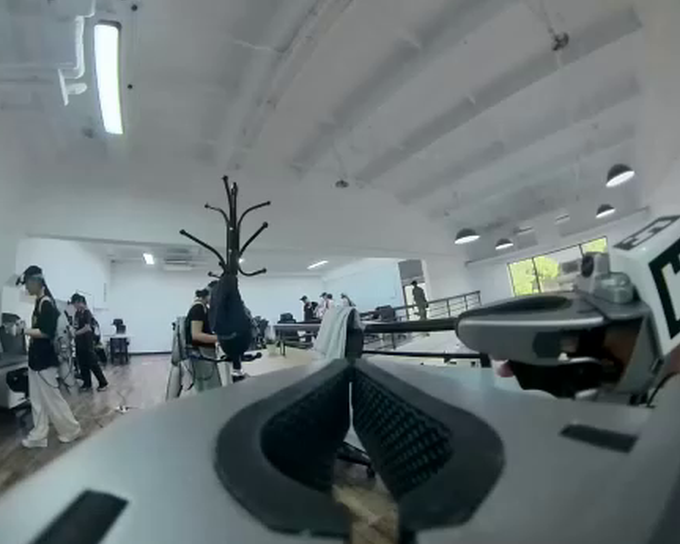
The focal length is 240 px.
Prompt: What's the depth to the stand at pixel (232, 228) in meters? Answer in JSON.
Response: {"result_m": 0.91}

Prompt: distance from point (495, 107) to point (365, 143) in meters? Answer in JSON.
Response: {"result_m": 2.10}

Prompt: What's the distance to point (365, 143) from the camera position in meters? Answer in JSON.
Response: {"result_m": 3.41}

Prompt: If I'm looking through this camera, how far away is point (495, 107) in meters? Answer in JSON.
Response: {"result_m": 2.62}

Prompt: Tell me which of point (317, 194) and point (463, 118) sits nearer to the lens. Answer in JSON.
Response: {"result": "point (463, 118)"}

